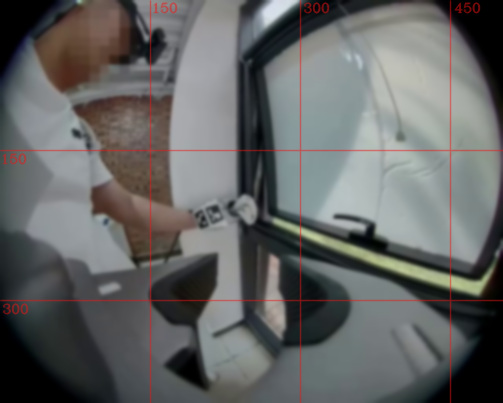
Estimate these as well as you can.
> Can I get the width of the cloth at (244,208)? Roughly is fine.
about 0.09 metres
